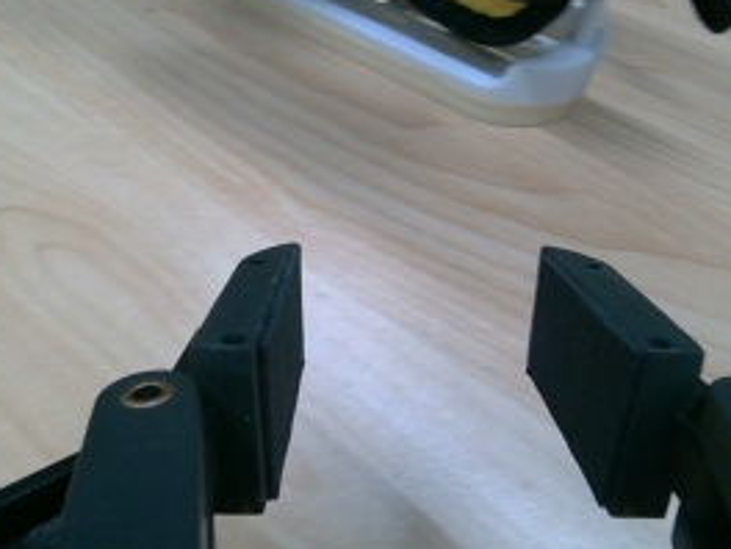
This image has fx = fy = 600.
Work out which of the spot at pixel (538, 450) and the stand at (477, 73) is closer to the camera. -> The spot at pixel (538, 450).
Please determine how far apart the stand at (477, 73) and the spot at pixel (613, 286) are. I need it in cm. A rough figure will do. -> 15 centimeters.
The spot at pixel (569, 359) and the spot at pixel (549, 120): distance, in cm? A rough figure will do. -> 16 centimeters.
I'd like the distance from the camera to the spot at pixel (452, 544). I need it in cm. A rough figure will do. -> 13 centimeters.
